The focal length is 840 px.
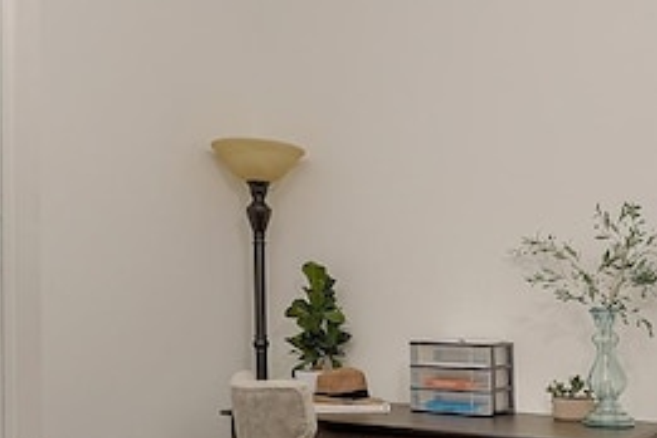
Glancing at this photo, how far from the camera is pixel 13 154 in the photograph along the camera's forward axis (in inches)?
49.2

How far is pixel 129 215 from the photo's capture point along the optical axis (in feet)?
10.8

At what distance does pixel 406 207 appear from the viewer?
350 cm

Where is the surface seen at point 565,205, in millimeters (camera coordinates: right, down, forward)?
(855, -37, 3143)

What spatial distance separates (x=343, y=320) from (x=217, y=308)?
58 centimetres

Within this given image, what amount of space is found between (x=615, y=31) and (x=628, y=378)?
122 centimetres

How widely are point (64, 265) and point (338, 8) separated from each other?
5.45 feet

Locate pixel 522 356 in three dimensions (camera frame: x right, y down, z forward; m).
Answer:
(0.72, 0.52, 3.15)

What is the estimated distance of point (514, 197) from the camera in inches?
128

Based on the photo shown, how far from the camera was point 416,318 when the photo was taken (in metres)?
3.41

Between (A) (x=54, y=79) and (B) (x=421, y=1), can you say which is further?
(B) (x=421, y=1)

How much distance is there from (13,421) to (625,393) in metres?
2.33

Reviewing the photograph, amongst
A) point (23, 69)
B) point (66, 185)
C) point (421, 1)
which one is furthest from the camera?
point (421, 1)

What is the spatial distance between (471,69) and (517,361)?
1.15m

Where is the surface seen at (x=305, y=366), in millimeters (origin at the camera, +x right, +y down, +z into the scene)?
(-96, 617, 3452)

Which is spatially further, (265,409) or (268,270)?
(268,270)

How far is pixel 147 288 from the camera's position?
10.9ft

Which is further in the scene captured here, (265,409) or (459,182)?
(459,182)

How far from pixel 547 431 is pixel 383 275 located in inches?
42.1

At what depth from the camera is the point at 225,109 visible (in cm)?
382

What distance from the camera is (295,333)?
12.1ft

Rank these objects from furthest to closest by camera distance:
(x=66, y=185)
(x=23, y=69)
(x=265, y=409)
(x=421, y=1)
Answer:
1. (x=421, y=1)
2. (x=66, y=185)
3. (x=265, y=409)
4. (x=23, y=69)

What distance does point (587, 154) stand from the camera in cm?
312
